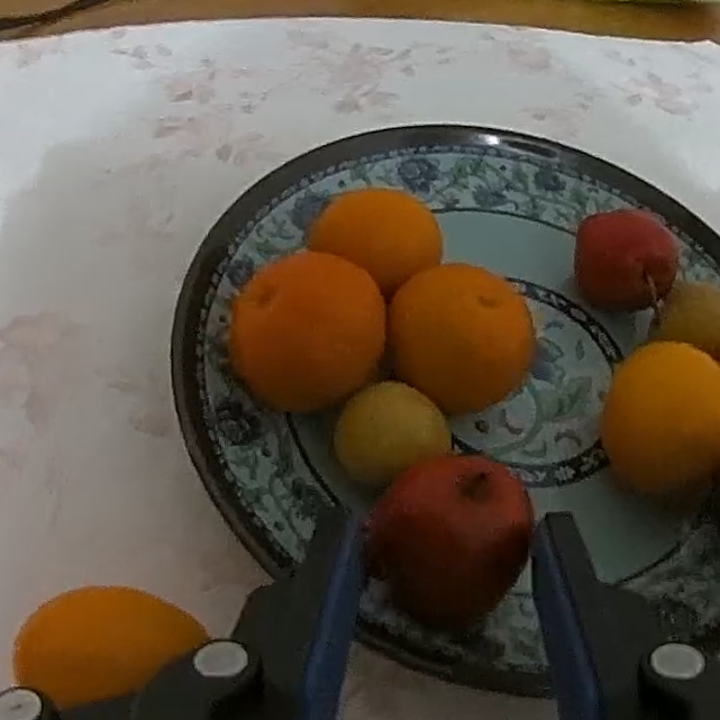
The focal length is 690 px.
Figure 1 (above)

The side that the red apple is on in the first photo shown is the right.
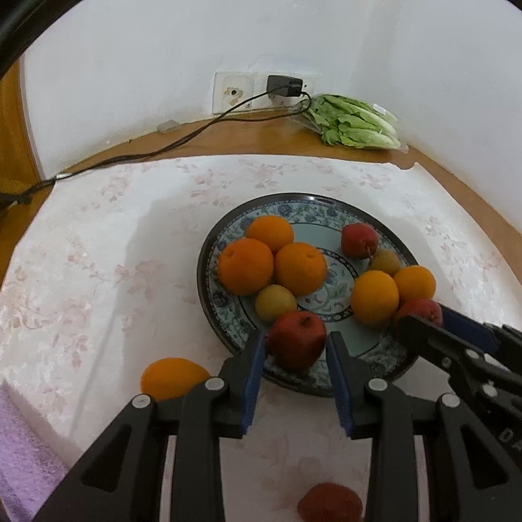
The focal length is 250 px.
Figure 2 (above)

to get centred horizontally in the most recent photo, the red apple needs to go left.
